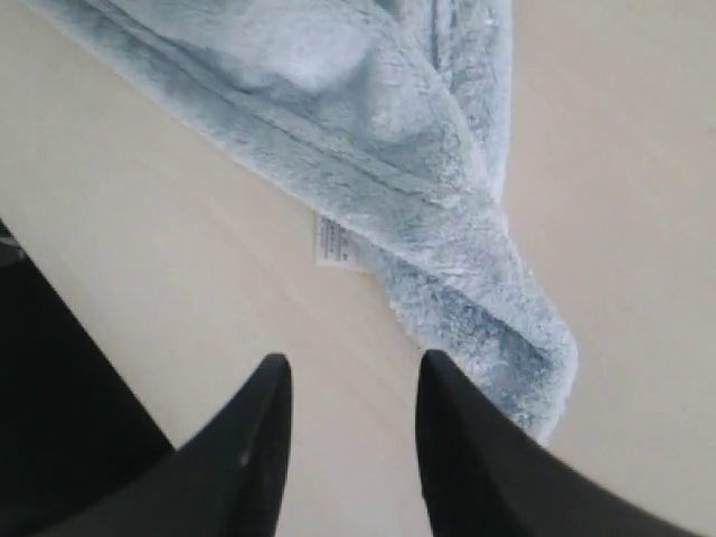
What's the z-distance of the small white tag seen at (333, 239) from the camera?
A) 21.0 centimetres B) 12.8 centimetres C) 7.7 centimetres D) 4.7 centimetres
A
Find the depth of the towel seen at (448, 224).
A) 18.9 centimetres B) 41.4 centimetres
A
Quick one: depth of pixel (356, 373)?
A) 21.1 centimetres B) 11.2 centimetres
A
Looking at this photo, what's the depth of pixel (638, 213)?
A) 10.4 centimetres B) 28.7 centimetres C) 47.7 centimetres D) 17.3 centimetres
D
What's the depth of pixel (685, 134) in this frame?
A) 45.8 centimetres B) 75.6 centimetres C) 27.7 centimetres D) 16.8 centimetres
D
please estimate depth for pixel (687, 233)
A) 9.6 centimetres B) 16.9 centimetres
B
